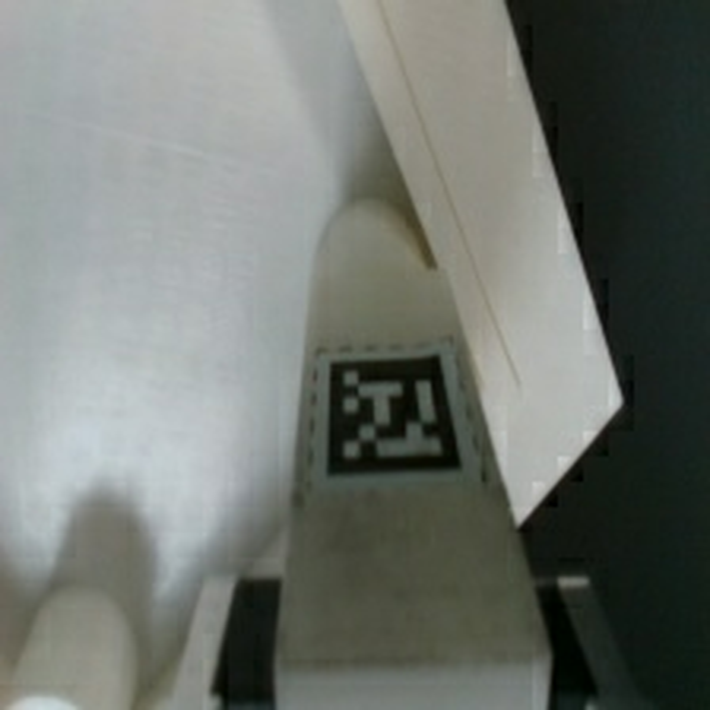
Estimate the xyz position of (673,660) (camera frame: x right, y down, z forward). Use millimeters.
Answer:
(119, 67, 191)

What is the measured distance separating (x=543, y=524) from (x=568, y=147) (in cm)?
7.2

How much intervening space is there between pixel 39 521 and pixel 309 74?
4.33 inches

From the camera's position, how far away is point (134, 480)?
15.0 cm

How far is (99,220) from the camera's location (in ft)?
0.427

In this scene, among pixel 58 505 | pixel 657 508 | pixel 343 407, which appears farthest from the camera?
pixel 657 508

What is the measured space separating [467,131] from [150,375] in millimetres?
94

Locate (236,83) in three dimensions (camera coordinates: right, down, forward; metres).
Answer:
(-0.031, -0.037, 0.125)

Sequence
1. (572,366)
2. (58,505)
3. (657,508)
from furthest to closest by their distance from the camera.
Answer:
(657,508) > (58,505) > (572,366)

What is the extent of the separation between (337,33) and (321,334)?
2.20 inches

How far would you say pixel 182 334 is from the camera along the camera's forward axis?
0.459 ft

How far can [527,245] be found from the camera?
11.4cm

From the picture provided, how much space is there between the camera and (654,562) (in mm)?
178

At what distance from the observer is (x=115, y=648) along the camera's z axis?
154 mm

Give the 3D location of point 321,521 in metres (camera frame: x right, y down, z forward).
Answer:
(-0.005, 0.012, 0.064)

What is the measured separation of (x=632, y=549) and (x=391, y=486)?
0.473 ft

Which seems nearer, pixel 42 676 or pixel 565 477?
pixel 42 676

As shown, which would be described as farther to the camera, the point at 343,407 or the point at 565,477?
the point at 565,477

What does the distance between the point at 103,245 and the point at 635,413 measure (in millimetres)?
161

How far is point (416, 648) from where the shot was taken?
54mm

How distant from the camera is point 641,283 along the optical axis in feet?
0.493

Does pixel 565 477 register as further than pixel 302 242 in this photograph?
Yes

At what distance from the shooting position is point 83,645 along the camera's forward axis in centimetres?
14.8
